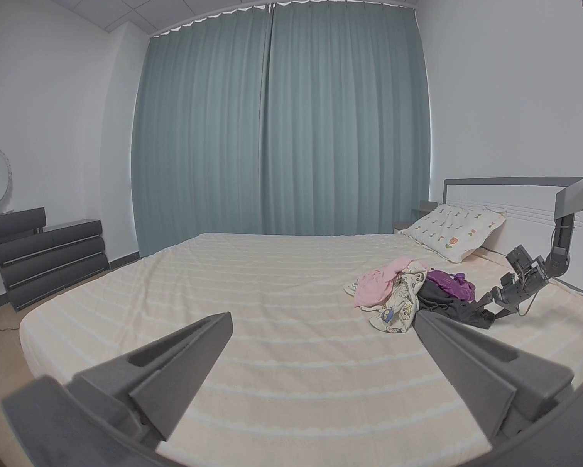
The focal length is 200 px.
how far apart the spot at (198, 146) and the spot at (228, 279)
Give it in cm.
I'd say 168.0 cm.
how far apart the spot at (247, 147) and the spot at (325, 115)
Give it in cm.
I'd say 79.5 cm.
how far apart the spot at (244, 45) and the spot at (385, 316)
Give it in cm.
I'd say 256.2 cm.
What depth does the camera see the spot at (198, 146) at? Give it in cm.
The depth is 190.9 cm.
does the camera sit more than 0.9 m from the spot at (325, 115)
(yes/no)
yes
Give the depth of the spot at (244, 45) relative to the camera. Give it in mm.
1583 mm.
